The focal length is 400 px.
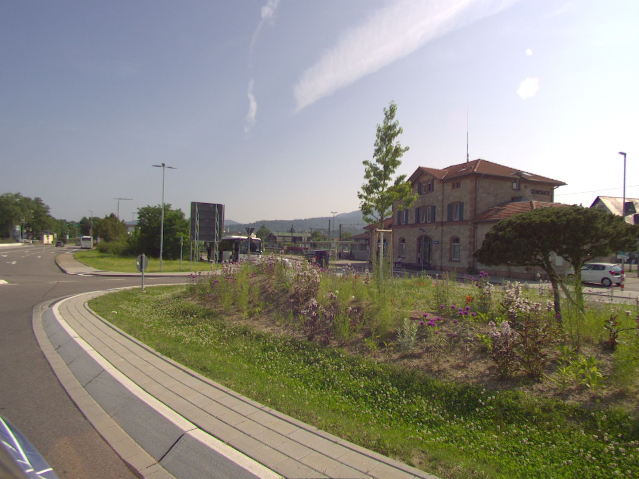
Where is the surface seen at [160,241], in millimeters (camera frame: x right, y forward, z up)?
(-18934, 47993, -224)

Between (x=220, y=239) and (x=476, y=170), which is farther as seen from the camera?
(x=220, y=239)

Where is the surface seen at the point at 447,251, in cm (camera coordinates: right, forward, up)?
(1214, 3735, -110)

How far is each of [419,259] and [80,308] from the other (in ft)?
117

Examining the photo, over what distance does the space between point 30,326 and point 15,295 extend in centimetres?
947

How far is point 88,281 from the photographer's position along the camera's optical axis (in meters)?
25.1

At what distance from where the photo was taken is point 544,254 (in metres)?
6.89

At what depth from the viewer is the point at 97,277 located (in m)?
28.6

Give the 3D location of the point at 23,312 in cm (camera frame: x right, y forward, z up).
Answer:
(-724, 993, -175)

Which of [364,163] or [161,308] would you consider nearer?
[161,308]

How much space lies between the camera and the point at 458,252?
118 ft

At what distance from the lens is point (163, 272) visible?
108 feet

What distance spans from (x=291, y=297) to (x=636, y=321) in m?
5.82

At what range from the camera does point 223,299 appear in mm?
10367

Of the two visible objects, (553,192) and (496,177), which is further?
(553,192)

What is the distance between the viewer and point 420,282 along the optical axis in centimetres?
2892

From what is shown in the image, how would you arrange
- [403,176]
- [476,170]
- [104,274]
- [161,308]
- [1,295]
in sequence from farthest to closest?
1. [476,170]
2. [104,274]
3. [1,295]
4. [403,176]
5. [161,308]

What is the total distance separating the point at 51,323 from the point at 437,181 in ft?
114

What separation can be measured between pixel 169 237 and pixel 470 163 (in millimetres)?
35785

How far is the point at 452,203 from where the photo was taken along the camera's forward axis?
36909mm

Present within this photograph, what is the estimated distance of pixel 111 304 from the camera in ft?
36.4

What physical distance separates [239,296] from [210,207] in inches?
1249

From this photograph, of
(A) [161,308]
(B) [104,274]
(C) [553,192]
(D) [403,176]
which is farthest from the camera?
(C) [553,192]
